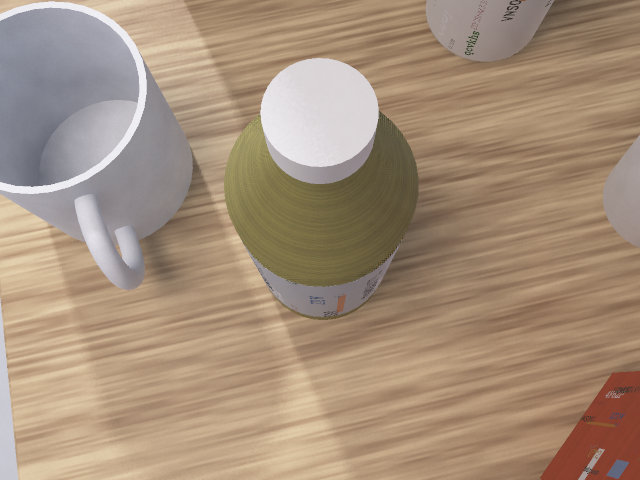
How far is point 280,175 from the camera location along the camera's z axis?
17.3 cm

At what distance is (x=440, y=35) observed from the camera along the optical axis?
346mm

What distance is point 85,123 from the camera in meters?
0.342

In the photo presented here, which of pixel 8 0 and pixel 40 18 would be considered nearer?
pixel 40 18

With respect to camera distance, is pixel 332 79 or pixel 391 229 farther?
pixel 391 229

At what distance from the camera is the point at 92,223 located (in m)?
0.250

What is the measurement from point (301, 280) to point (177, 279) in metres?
0.136

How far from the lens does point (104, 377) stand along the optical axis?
1.025 ft

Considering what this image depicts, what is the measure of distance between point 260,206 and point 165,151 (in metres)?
0.118

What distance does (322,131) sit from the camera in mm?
153

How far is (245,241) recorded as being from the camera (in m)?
0.201

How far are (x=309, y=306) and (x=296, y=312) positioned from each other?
0.043 m

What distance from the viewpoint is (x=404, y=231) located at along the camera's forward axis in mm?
202

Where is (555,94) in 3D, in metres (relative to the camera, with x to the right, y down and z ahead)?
(0.135, -0.083, 0.348)

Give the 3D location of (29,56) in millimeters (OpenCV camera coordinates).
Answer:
(-138, -87, 288)

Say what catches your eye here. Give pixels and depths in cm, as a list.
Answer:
- mug (79, 124): 34.2 cm

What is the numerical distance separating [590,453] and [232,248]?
19.9cm
